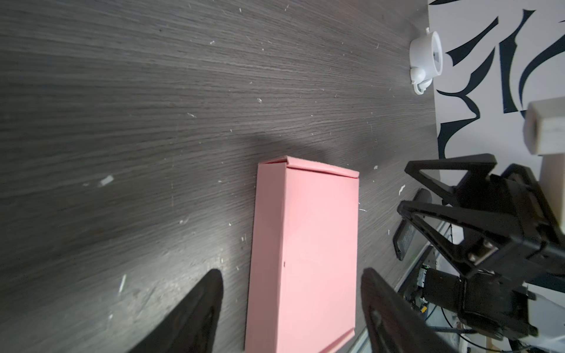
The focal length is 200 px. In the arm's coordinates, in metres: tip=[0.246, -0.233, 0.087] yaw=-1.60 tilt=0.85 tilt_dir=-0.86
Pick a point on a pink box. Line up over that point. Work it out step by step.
Pink box: at (302, 259)
Spot straight below the gripper: (221, 243)
Error right in the picture ~ 0.048 m
Error up in the picture ~ -0.012 m
Picture right, in the arm's axes = (cos(yaw), sin(yaw)) = (cos(-1.60), sin(-1.60)) = (-0.029, -1.000)
Picture up, in the arm's axes = (-sin(yaw), cos(yaw)) = (1.000, -0.029)
Move = error right * picture right + error up * picture up = 0.048 * (-0.029, -1.000) + (-0.012) * (1.000, -0.029) = (-0.013, -0.048) m
Target = tip + move = (0.246, -0.233) + (-0.013, -0.048) = (0.233, -0.281) m
Length of the move = sqrt((-0.013)**2 + (-0.048)**2) = 0.050 m
Lined up before the move (within 0.02 m)? 0.050 >= 0.02, so no
